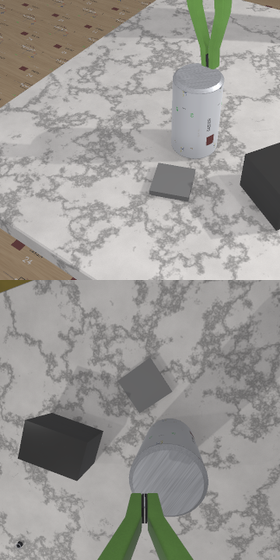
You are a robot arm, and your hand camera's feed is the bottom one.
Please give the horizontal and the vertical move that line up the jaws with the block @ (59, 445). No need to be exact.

Left by 10cm / up by 1cm.

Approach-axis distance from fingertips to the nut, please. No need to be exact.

18cm.

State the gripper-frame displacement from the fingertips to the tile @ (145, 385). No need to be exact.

Right by 0cm / up by 8cm / forward by 14cm.

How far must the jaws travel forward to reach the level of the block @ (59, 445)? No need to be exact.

10cm.

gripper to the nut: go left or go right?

Left.

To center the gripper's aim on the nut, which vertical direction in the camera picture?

Down.

